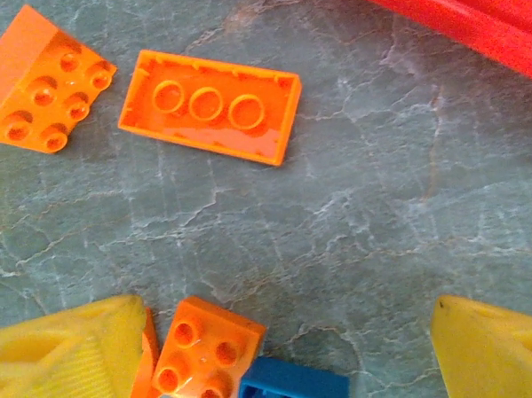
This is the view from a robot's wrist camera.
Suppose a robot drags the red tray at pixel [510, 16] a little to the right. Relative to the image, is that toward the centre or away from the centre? Away from the centre.
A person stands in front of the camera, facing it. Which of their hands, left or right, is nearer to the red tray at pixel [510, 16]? Left.
